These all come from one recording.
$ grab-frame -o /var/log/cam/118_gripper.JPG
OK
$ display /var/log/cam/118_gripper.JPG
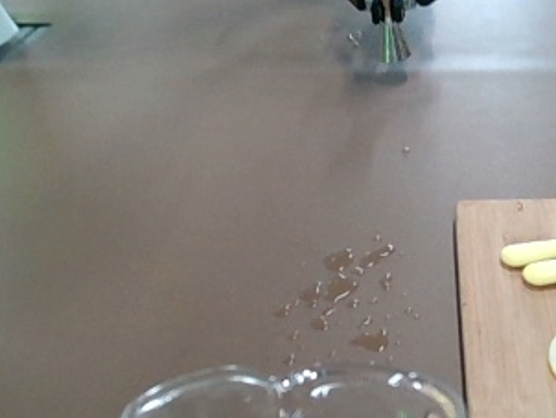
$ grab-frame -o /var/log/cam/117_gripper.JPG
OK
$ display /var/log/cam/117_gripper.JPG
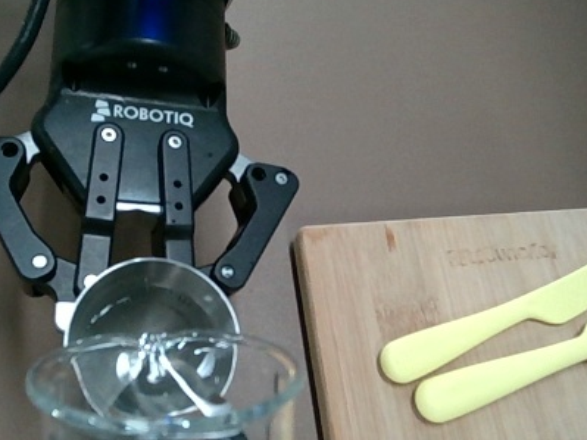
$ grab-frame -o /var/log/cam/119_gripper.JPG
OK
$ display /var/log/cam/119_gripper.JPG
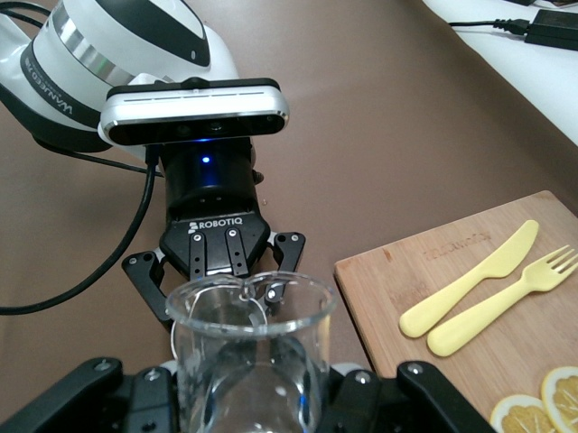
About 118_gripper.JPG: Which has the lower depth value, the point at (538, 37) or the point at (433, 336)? the point at (433, 336)
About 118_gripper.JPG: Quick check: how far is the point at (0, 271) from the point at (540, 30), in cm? 68.1 cm
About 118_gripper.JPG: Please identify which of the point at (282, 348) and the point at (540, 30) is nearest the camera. the point at (282, 348)
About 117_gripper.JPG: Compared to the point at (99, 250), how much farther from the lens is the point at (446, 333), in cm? 14.0 cm
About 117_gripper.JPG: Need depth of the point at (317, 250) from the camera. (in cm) 31.8 cm
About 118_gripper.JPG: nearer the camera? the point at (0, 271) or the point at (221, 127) the point at (0, 271)
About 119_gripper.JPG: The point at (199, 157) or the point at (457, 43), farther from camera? the point at (457, 43)
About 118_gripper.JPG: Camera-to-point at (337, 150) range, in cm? 71.3 cm
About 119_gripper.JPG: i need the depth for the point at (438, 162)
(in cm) 41.9 cm
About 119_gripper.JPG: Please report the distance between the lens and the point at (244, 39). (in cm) 63.6 cm
